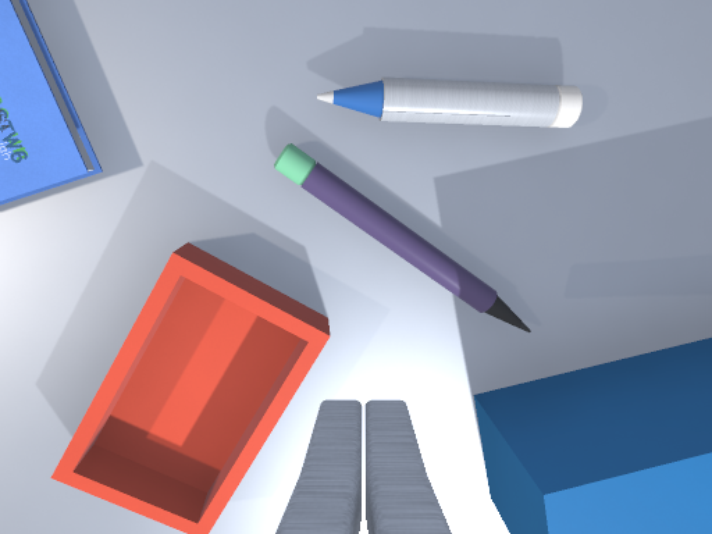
Query: How far into the scene is the marker at 462,102, counting from the camera? Report lengths in metres.
Result: 0.16
Query: How far into the scene is the spot at 430,327, counting from the camera? Report lengths in metres.
Result: 0.19
Query: How far into the scene is the pen at 392,234, counting from the camera? Report lengths in metres.
Result: 0.17
